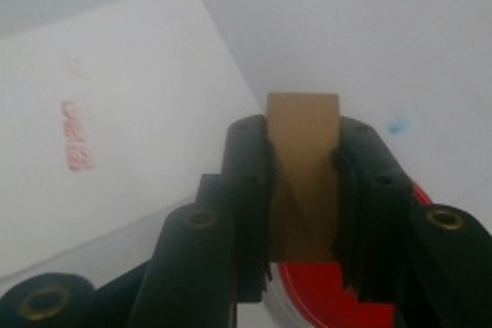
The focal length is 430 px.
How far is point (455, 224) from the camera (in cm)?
7.2
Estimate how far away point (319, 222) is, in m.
0.095
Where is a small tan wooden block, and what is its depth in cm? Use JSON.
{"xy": [301, 121], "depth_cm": 10.0}
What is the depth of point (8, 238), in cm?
17.0
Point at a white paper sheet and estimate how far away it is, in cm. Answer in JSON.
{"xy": [52, 129], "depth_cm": 18.6}
